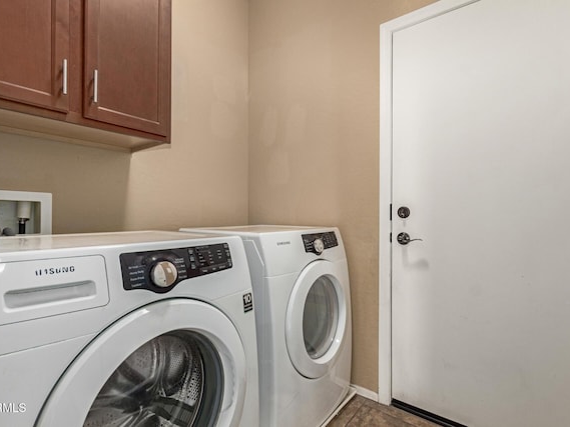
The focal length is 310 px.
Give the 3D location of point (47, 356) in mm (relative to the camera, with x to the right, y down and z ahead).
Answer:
(-448, 270, 570)

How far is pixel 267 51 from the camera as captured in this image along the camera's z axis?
2.15m

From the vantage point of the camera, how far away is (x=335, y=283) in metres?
1.59

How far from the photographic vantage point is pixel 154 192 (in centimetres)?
167

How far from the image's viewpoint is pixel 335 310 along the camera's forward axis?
163 cm

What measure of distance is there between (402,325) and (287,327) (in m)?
0.73

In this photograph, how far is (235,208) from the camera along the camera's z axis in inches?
85.2

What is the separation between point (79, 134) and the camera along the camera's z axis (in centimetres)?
127

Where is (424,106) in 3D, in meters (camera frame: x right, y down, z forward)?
(0.68, -0.53, 1.55)

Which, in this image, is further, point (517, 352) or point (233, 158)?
point (233, 158)

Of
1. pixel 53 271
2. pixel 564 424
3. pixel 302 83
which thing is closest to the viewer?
pixel 53 271

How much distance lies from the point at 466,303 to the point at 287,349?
864 millimetres

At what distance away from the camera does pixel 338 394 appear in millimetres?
1571

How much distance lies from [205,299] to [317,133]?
1344 millimetres

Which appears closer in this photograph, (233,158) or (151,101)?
(151,101)

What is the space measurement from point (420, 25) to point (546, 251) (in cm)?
118

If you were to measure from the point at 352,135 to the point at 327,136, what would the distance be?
6.3 inches

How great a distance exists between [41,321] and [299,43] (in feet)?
6.60

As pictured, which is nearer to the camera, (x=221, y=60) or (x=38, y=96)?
(x=38, y=96)

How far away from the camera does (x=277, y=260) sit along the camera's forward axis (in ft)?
4.01

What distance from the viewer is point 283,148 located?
6.74 ft

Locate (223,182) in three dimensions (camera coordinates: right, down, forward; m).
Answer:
(-0.41, -0.21, 2.08)

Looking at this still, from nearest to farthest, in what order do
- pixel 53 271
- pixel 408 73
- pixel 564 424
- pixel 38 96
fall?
pixel 53 271 → pixel 38 96 → pixel 564 424 → pixel 408 73
